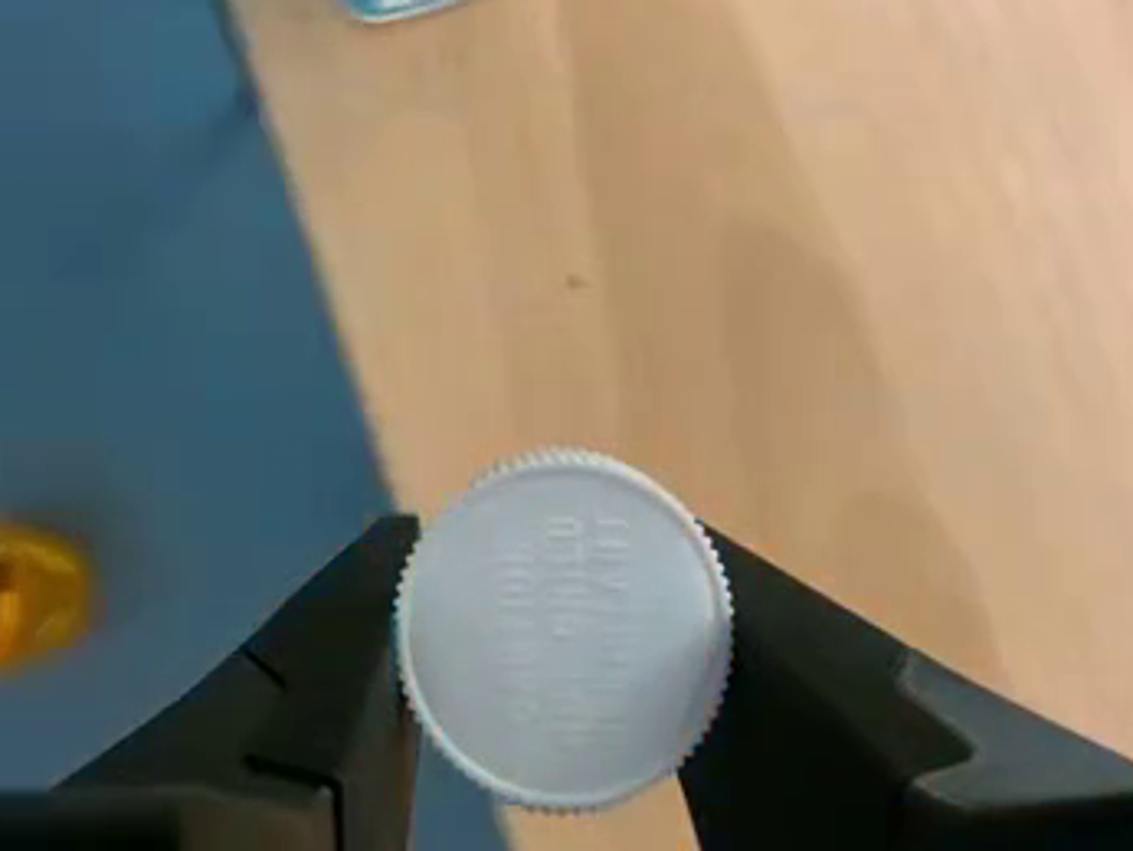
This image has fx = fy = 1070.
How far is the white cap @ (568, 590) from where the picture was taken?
7.7 cm
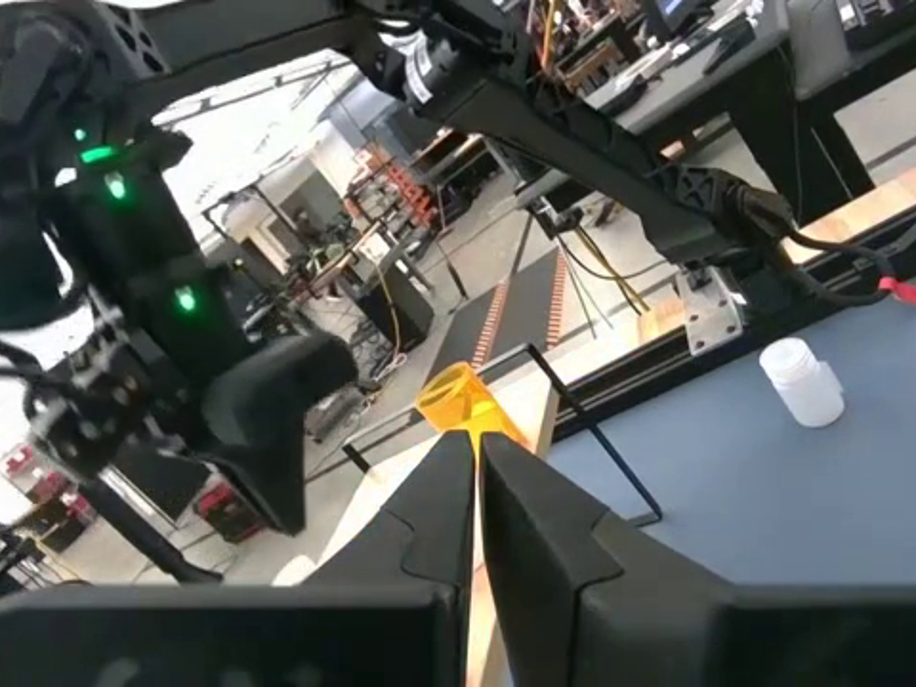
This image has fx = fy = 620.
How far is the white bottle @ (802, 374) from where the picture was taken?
42.3 cm
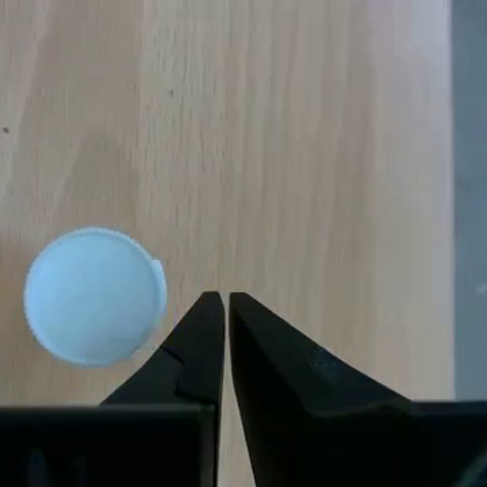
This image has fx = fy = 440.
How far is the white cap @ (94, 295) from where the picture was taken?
8.0 cm
